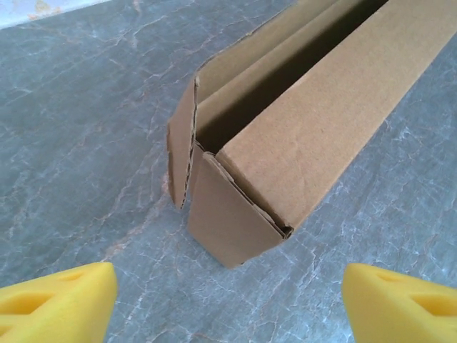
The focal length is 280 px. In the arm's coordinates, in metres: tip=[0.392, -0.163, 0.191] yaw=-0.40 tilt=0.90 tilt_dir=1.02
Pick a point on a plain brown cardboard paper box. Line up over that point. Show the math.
Plain brown cardboard paper box: pixel (262, 166)
Spot straight below the gripper: (195, 293)
Gap right in the picture ≈ 0.018 m
Gap up in the picture ≈ 0.049 m
Picture right, in the arm's axes = (cos(yaw), sin(yaw)) = (cos(-0.40), sin(-0.40)) = (0.921, -0.389)
Picture up, in the arm's axes = (-sin(yaw), cos(yaw)) = (0.389, 0.921)
Move = gap right · picture right + gap up · picture up = 0.018 · (0.921, -0.389) + 0.049 · (0.389, 0.921) = (0.036, 0.038) m
New position = tip + move = (0.392, -0.163) + (0.036, 0.038) = (0.428, -0.125) m
Length of the move = √(0.036² + 0.038²) = 0.052 m
Lined up already (within 0.02 m)? 0.052 ≥ 0.02, so no
